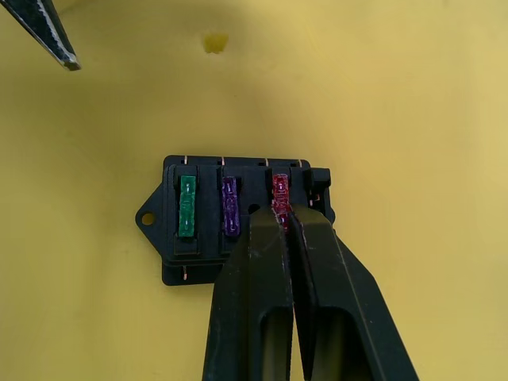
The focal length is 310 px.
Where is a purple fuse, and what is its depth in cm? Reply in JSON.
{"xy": [228, 205], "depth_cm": 10.9}
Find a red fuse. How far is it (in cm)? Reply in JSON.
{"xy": [279, 191], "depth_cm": 11.1}
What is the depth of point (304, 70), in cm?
15.0
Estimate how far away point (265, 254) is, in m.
0.067
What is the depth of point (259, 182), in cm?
11.6
